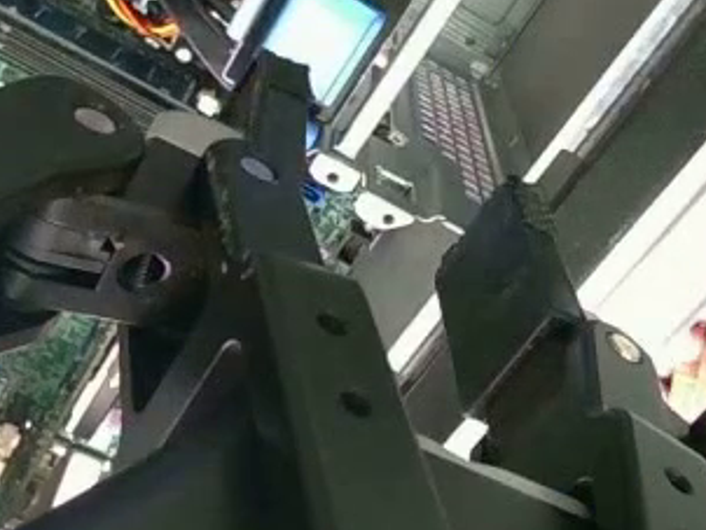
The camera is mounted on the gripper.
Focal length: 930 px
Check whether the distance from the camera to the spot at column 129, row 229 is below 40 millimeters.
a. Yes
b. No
b
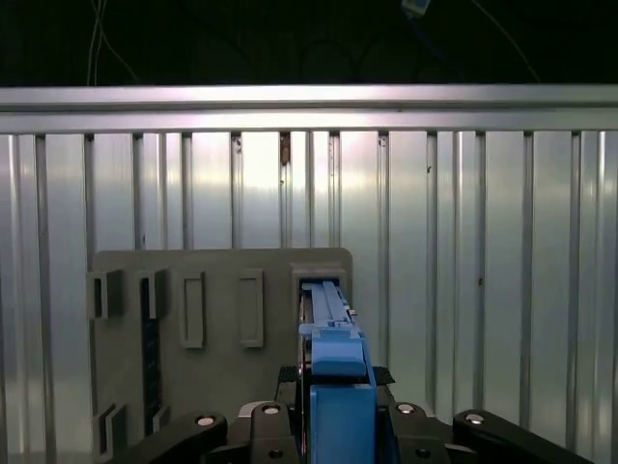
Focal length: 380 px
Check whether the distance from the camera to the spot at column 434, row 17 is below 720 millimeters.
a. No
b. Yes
a
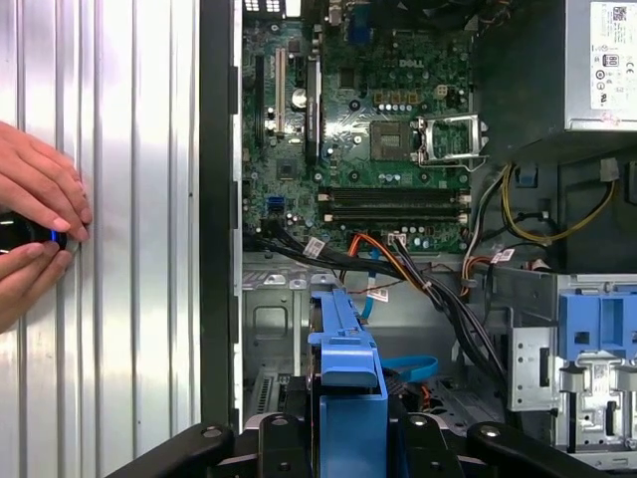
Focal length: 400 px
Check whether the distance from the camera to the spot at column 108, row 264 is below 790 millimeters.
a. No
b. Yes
b
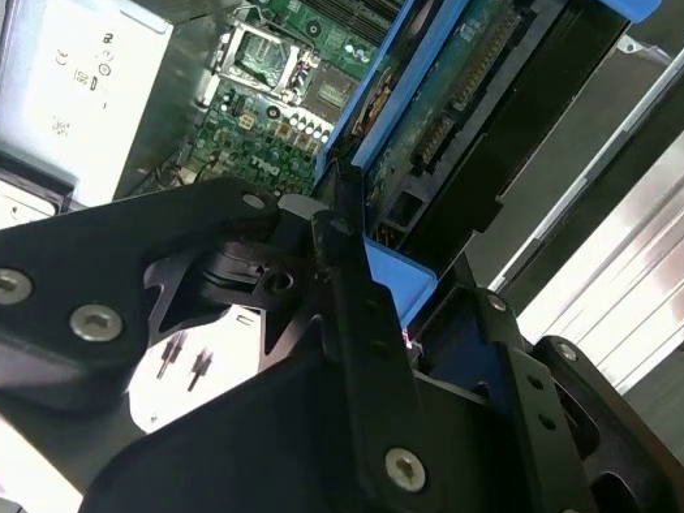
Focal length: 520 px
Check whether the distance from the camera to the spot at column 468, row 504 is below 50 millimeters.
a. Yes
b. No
b
